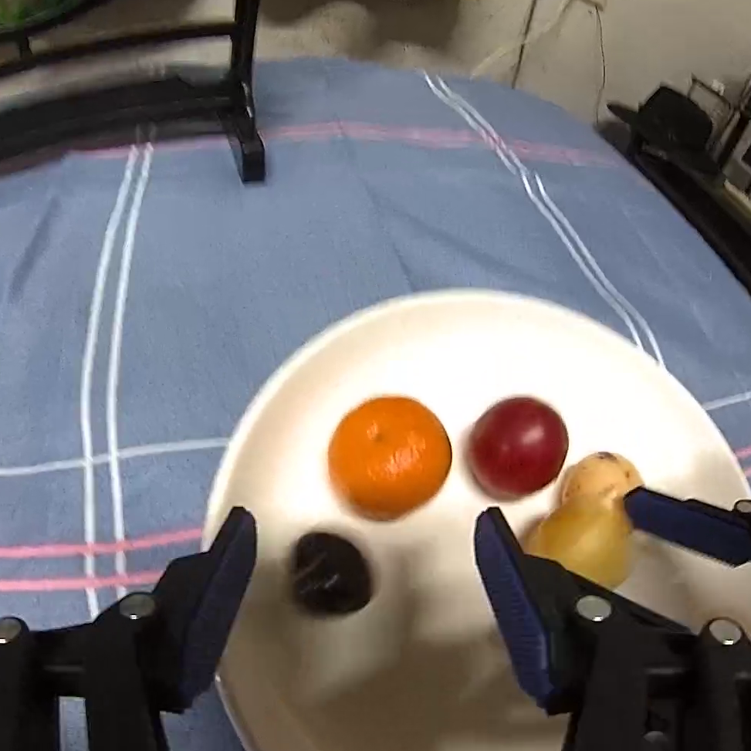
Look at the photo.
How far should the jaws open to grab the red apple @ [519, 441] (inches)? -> 1.6 inches
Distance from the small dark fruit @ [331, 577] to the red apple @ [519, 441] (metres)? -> 0.084 metres
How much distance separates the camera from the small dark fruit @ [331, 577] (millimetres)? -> 140 millimetres
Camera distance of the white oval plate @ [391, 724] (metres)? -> 0.134 metres
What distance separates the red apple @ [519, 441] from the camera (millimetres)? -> 169 millimetres
